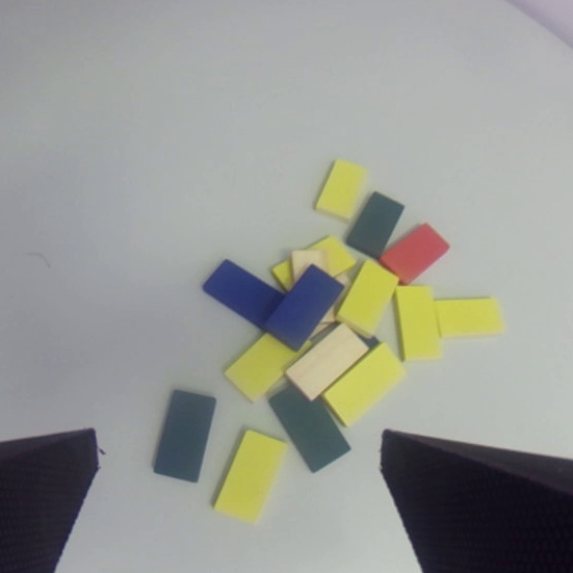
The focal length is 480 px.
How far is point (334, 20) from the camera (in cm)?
36.1
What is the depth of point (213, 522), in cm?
21.0
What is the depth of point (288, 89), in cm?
31.9
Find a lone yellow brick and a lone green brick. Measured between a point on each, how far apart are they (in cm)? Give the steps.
Lone yellow brick: at (251, 473), depth ≈ 21.3 cm
Lone green brick: at (184, 434), depth ≈ 22.3 cm
Offset across the image ≈ 3.6 cm
Depth offset = 22.3 - 21.3 = 1.0 cm
Straight-line distance = √(offset across the image² + depth offset²) = √(3.6² + 1.0²) = 3.7 cm
